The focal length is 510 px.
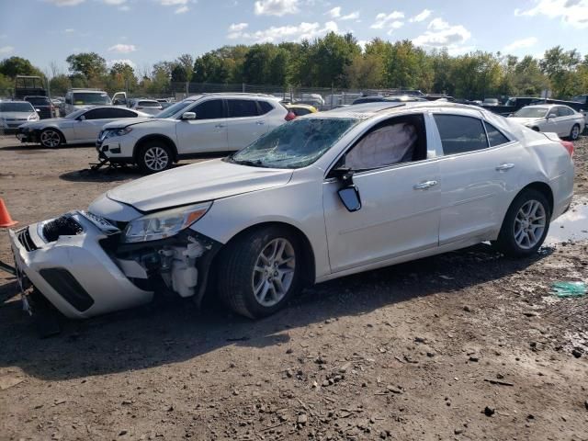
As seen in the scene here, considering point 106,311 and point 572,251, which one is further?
point 572,251

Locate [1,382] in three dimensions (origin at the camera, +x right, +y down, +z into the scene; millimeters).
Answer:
(-1809, 1002, 3123)

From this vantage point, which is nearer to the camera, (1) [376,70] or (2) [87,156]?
(2) [87,156]

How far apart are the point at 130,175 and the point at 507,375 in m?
10.5

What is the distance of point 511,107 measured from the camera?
25.3 m

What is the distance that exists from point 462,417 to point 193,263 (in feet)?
6.62

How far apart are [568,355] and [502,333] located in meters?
0.47

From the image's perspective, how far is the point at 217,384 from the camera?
10.2 ft

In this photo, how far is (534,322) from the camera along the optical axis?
13.2 ft

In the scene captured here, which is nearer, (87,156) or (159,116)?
(159,116)

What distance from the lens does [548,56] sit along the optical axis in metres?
71.5

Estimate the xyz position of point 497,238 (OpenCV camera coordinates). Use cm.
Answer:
(211, 19, 525)

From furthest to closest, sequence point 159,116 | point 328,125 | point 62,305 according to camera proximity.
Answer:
point 159,116 → point 328,125 → point 62,305

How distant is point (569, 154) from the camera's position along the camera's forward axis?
577 cm

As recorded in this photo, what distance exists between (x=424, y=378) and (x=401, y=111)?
2.54 metres

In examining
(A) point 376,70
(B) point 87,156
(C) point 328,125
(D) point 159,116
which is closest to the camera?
(C) point 328,125

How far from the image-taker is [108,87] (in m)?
54.8

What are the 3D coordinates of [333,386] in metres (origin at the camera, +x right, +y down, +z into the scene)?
(0.24, 1.01, 3.08)

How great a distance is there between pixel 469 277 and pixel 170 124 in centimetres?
869

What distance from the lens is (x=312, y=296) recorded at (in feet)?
14.8

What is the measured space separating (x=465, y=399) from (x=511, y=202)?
280 cm

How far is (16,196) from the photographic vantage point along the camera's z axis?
9.26 meters

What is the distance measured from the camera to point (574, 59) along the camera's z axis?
224 feet
